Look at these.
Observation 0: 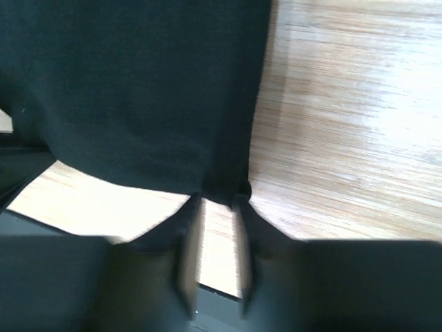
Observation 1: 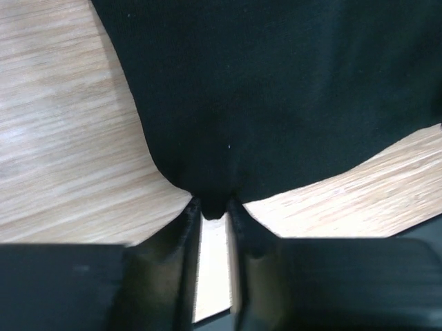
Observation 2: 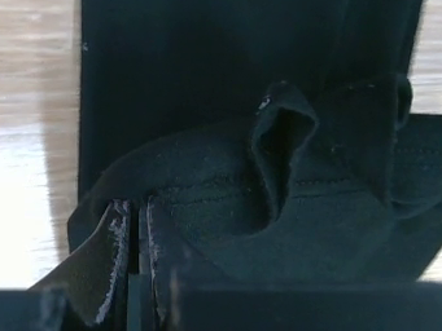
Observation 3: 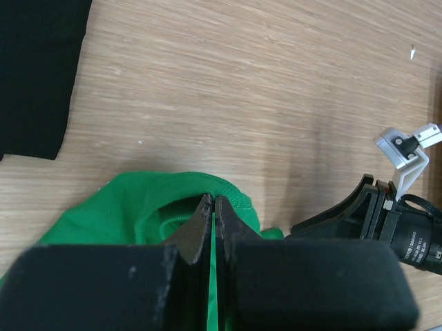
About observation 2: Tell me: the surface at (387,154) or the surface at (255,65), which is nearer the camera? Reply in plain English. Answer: The surface at (387,154) is closest.
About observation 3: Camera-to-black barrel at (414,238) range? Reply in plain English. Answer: 10.1 inches or so.
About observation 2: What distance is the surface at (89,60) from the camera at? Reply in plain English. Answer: The depth is 7.9 inches.
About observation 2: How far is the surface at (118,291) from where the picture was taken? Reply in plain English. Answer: Close to 3.1 inches.
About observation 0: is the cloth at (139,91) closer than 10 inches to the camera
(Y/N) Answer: Y.
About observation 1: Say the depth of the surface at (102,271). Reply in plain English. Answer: The surface at (102,271) sits about 1.2 inches away.
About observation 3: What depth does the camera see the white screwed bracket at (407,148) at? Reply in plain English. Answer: 10.0 inches, roughly.
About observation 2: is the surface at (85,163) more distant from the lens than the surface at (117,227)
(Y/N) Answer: Y.
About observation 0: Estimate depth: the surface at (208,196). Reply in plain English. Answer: Looks like 7.0 inches.
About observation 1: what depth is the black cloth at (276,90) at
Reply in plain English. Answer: It's 5.5 inches away.
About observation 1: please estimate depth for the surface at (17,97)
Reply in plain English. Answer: It's 4.4 inches away.
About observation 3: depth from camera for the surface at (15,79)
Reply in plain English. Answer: 8.8 inches, roughly.
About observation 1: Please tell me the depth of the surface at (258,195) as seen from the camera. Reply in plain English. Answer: 6.4 inches.
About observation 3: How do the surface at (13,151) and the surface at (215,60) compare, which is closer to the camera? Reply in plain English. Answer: The surface at (13,151) is closer.
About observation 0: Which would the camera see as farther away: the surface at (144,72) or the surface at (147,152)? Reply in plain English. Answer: The surface at (147,152) is the farther one.
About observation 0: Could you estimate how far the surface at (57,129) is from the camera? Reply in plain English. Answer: Around 7.7 inches.
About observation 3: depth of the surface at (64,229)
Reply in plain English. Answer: Maybe 9.5 inches.
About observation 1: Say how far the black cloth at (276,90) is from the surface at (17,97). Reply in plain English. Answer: That's roughly 4.6 inches.
